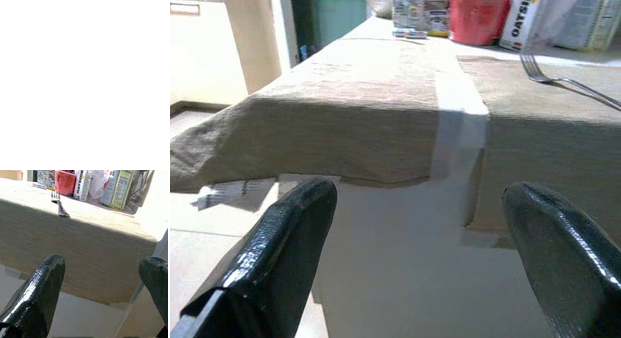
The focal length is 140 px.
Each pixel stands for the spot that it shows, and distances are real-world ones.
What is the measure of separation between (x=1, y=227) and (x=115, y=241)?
235 mm

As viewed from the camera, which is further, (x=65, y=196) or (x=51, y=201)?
(x=65, y=196)

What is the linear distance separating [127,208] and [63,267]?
2.084ft

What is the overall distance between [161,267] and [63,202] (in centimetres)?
38.6

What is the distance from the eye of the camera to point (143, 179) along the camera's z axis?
0.60 metres

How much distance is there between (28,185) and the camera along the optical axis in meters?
0.56

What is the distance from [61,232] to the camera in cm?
27.8

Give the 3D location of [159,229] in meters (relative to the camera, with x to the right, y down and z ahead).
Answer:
(0.151, -0.050, 0.269)

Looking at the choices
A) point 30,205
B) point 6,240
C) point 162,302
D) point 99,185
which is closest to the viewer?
point 162,302

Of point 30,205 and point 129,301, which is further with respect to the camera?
point 129,301

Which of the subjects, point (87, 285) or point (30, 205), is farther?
point (87, 285)

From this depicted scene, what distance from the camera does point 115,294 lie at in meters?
0.32

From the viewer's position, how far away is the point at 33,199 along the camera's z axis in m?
0.33

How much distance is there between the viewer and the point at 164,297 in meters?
0.07

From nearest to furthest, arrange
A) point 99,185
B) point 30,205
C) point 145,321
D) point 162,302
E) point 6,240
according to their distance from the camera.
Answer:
point 162,302
point 30,205
point 6,240
point 145,321
point 99,185

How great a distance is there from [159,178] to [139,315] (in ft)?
1.27

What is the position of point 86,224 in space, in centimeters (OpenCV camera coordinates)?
(0.5, -5.7, 26.3)

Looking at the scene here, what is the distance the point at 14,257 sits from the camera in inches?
12.75

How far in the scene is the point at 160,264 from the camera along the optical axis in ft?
0.26

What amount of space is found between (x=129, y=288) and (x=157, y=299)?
0.24 meters

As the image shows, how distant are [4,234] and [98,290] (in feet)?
0.79

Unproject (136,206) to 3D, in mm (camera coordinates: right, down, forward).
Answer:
(223, -202, 570)

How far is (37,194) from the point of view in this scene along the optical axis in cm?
42.4
